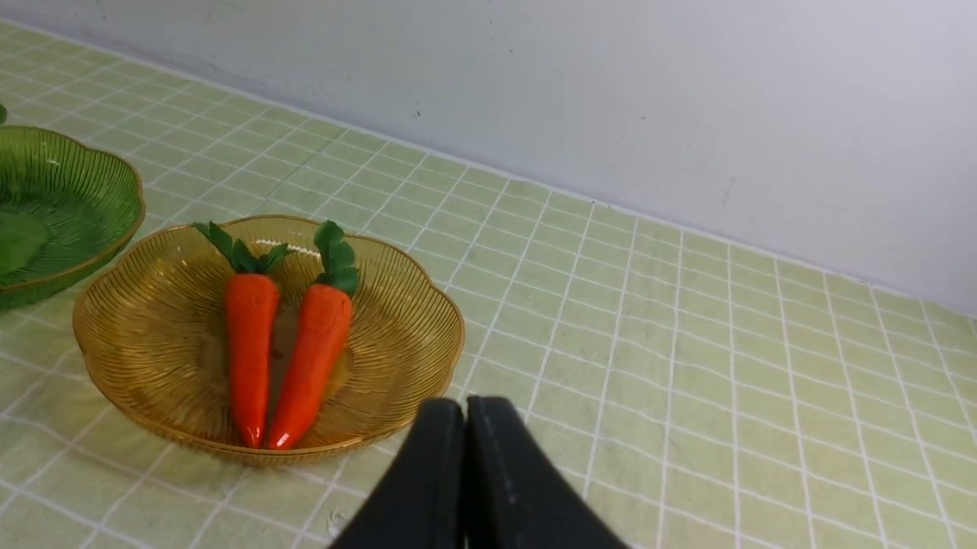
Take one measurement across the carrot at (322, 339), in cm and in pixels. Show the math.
Actual size: about 3.3 cm
Endpoints: (297, 334), (344, 345)
Apparent size = sqrt((344 - 297)^2 + (345 - 334)^2) = 48 px
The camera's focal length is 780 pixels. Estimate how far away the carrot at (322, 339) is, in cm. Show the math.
Depth = focal length * actual size / apparent size = 780 * 3.3 / 48 = 53.6 cm
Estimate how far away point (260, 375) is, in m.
0.495
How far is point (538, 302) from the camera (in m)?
0.676
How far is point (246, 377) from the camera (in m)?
0.491
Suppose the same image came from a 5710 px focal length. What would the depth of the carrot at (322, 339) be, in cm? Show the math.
Depth = focal length * actual size / apparent size = 5710 * 3.3 / 48 = 392.6 cm
